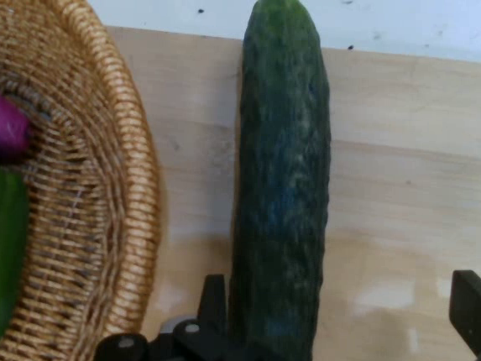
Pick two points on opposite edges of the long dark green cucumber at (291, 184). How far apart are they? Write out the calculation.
Physical size ≈ 3.5 cm
Opposite edges: (239, 182), (328, 187)
Size in pixels = √((328 - 239)² + (187 - 182)²) = 89 px
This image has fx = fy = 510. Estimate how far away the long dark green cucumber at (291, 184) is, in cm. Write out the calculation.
Depth = focal length × physical size / size in pixels = 510 × 3.5 / 89 = 20.1 cm
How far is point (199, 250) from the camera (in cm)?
24.0
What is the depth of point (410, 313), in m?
0.221
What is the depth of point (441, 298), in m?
0.221
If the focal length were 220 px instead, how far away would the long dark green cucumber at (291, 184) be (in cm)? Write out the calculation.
Depth = focal length × physical size / size in pixels = 220 × 3.5 / 89 = 8.7 cm
